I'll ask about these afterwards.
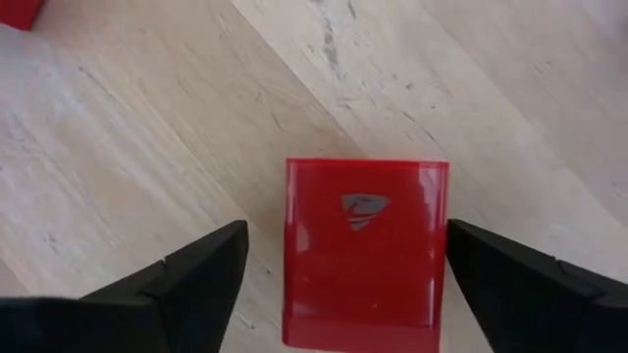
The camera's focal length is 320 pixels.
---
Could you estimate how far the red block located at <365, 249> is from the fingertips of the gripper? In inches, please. 0.9
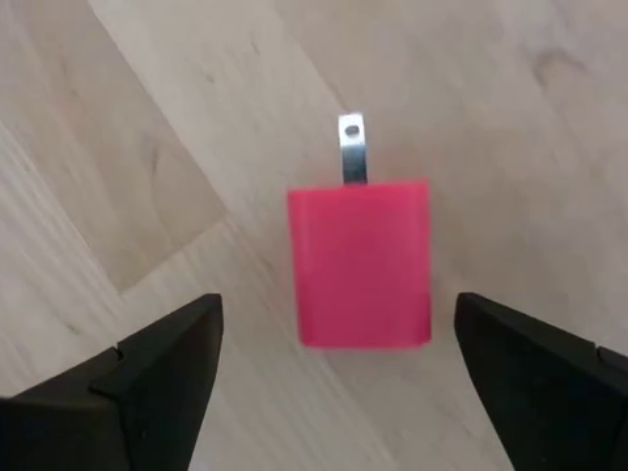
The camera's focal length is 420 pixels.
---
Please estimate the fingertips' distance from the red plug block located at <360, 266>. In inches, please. 0.8
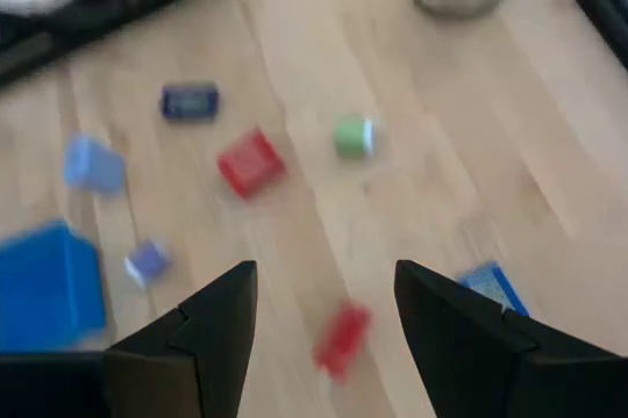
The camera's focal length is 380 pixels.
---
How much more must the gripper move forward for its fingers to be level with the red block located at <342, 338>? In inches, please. 5.8
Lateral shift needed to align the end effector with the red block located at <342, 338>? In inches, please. right by 1.2
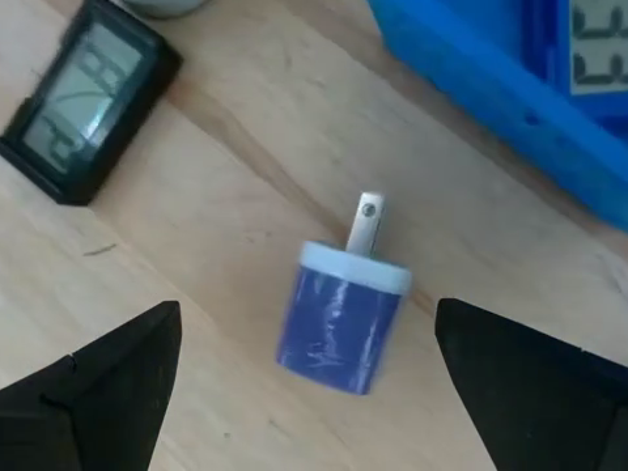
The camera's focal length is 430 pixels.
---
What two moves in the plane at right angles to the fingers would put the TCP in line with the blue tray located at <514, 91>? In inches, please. right by 1.3, then up by 2.2
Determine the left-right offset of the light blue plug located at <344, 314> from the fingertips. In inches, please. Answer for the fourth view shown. right by 0.3
